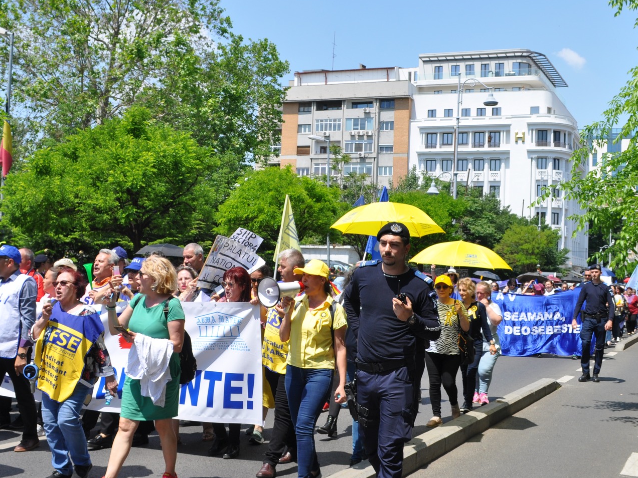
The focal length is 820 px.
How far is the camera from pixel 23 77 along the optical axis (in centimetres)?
3158

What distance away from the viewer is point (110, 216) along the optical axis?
20.7 meters

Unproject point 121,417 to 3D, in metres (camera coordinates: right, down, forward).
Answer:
(-1.36, 1.22, 5.60)

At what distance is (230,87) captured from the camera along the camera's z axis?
38.8 m

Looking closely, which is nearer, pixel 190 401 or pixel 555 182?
pixel 190 401

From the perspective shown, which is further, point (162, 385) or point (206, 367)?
point (206, 367)

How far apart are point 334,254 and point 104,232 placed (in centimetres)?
2983

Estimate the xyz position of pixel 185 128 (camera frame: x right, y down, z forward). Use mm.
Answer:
(-5745, -4770, 35013)

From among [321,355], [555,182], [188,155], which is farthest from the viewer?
[188,155]

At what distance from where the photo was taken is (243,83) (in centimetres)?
4538

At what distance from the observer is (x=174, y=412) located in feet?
18.6

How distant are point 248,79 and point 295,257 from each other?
4012 centimetres

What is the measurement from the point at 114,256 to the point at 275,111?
4123 cm

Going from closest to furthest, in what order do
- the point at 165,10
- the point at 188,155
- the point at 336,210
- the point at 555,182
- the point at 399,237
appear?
the point at 399,237 < the point at 555,182 < the point at 188,155 < the point at 165,10 < the point at 336,210

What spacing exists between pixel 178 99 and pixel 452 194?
1849 inches

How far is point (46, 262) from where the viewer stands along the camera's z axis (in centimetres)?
1176

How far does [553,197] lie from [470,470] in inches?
191

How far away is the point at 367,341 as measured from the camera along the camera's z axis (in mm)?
5186

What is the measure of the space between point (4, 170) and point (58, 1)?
9861 millimetres

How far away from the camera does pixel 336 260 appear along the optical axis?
48049 mm

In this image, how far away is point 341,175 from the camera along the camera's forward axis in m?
71.5

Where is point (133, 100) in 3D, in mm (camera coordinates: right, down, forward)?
(-7382, -5508, 32200)

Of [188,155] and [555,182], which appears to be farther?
[188,155]
